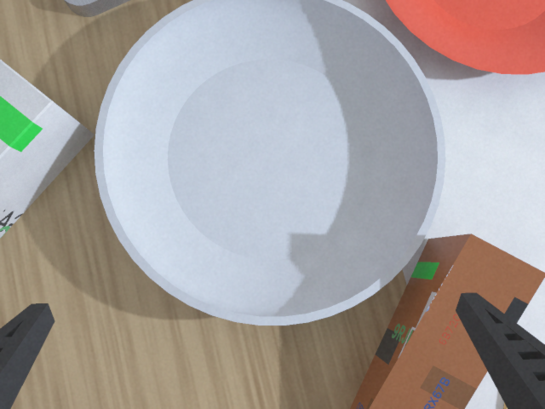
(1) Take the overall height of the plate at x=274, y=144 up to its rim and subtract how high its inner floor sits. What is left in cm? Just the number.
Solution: 2.4
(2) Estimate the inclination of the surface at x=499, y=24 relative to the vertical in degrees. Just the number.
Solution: 90
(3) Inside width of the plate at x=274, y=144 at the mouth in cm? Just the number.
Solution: 18.0
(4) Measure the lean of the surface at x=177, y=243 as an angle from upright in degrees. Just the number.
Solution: 65
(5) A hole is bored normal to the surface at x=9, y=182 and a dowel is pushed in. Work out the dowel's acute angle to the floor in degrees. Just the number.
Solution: 0
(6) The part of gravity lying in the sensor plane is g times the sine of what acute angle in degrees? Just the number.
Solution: 8
